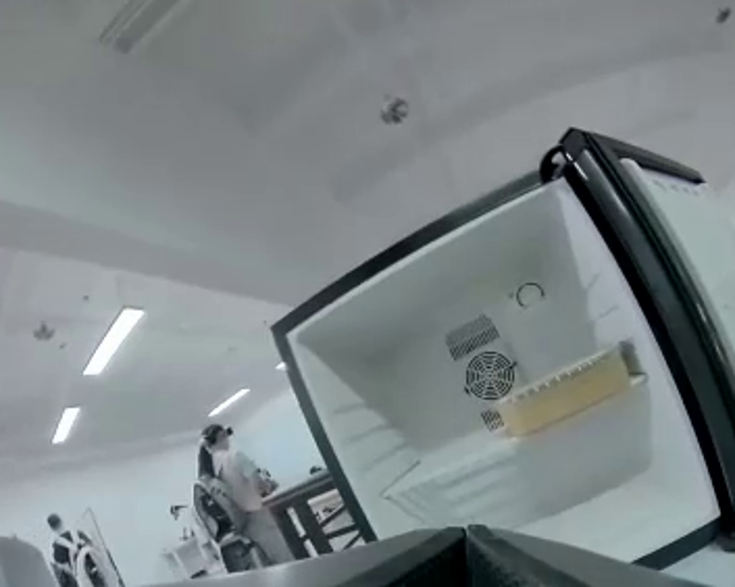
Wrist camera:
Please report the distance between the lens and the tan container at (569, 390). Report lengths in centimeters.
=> 25.8 cm
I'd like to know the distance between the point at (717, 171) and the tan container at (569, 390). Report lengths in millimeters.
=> 4712 mm
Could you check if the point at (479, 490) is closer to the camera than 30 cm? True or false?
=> False
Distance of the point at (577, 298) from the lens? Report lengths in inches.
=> 14.3 in
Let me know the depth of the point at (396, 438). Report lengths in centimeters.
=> 45.4 cm
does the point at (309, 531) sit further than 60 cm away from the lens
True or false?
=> True
